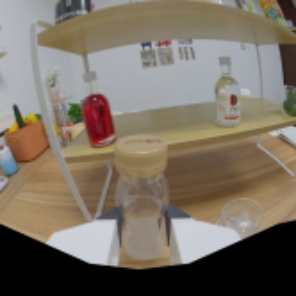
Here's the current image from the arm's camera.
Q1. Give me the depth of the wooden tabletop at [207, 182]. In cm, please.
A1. From the lens, the wooden tabletop at [207, 182] is about 33.6 cm away.

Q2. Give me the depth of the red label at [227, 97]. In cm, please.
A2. From the lens, the red label at [227, 97] is about 17.9 cm away.

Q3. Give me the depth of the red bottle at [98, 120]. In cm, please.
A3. From the lens, the red bottle at [98, 120] is about 18.5 cm away.

